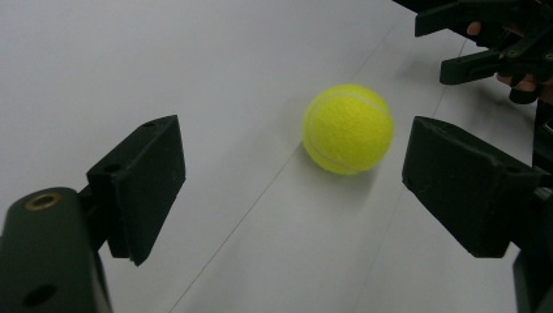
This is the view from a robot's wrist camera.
Distance from the point at x=187, y=141 to the point at x=488, y=97? Measure in millimeters.

Measured in 3D, the distance from the point at x=488, y=97 to the point at x=187, y=141 is 354mm.

Distance from the point at x=198, y=142 to the point at x=167, y=141? Measure in millimeters.

Measured in 3D, the distance from the point at x=167, y=141 to the point at x=198, y=142 is 131mm.

Distance from the point at x=321, y=54 to the point at x=257, y=107? Measure in millimeters.

Measured in 3D, the distance from the point at x=257, y=107 to the point at x=321, y=54 is 116mm.

please estimate depth for the point at x=257, y=107
Measure in millimeters.

In camera coordinates, the point at x=257, y=107 has a depth of 251mm.

